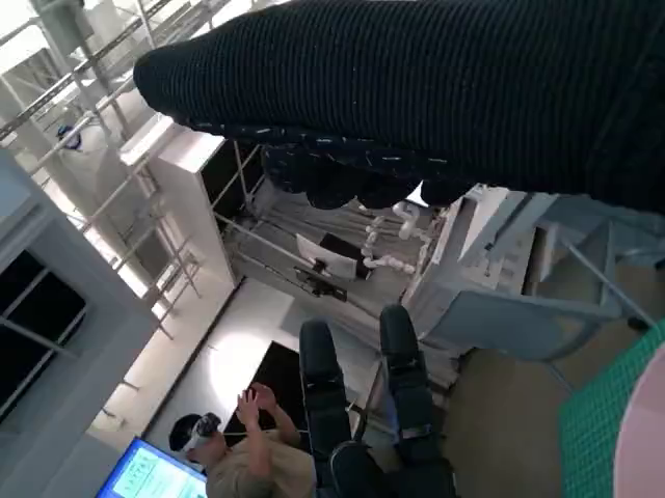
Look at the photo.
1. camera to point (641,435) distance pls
The range from the camera to point (641,435) is 0.269 m.
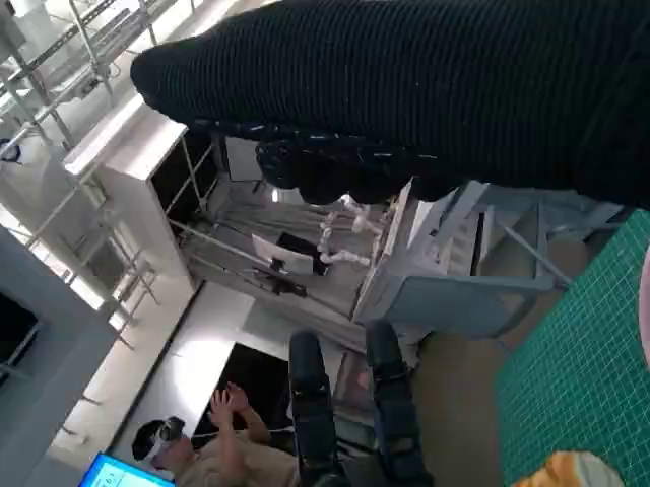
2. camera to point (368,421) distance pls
The range from the camera to point (368,421) is 3.867 m.
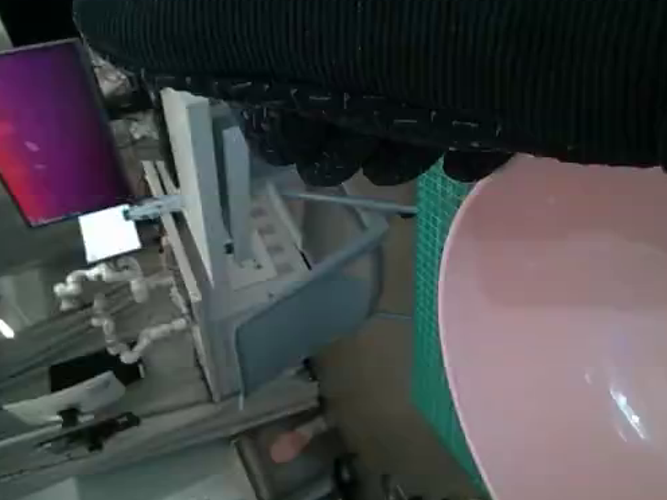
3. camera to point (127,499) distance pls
The range from the camera to point (127,499) is 3.700 m.
